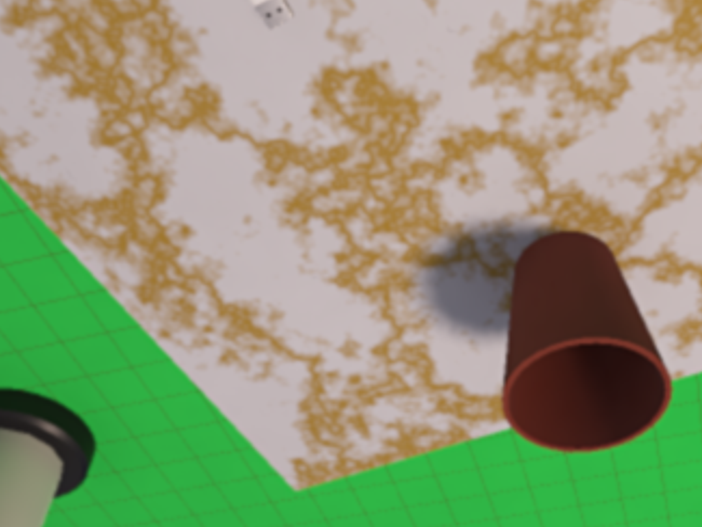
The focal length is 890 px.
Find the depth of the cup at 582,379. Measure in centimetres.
44.5 centimetres or so.
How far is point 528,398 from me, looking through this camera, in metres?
Roughly 0.428 metres from the viewpoint.
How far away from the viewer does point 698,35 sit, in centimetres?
Roughly 37.9 centimetres from the viewpoint.
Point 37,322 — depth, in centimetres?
I'd say 51.9 centimetres.
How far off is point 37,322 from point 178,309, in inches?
They're about 3.2 inches apart.
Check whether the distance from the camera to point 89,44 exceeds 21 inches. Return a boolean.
false
